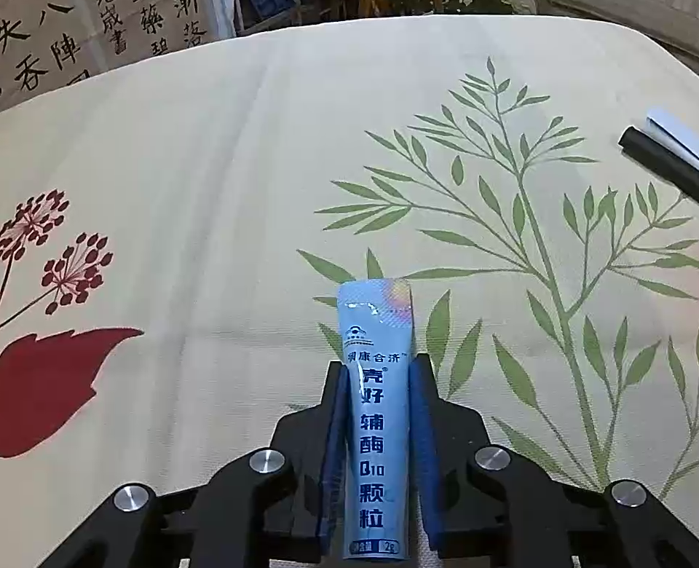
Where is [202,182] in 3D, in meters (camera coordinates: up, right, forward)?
(0.047, -0.069, 0.198)

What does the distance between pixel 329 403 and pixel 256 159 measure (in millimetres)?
142

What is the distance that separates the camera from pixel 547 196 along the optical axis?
0.560 ft

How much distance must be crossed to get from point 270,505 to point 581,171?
0.603 feet

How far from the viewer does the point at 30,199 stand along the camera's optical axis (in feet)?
0.702

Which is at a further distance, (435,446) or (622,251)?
(622,251)

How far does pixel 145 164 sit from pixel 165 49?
909 millimetres

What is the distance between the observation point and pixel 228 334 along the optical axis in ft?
0.477

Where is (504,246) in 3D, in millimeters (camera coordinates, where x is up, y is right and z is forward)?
(14, 57, 157)

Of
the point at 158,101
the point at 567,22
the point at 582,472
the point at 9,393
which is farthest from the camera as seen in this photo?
the point at 567,22

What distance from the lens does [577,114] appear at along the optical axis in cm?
20.7

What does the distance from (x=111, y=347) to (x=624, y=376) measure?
0.573 feet

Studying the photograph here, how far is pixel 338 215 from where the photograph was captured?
0.175 meters

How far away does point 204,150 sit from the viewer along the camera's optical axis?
0.708ft

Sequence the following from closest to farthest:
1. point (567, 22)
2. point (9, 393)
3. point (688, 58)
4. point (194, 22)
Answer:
1. point (9, 393)
2. point (567, 22)
3. point (194, 22)
4. point (688, 58)

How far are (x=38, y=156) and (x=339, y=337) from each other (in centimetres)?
25.9

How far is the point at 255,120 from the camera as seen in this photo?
0.227 m

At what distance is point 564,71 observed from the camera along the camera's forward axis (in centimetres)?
23.9

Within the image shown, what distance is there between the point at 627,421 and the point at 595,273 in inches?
2.26

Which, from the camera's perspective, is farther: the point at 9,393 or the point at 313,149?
the point at 313,149

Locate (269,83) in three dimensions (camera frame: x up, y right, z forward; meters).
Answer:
(0.124, -0.051, 0.255)

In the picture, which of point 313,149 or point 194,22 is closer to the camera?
point 313,149

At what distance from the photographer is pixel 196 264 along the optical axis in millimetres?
167
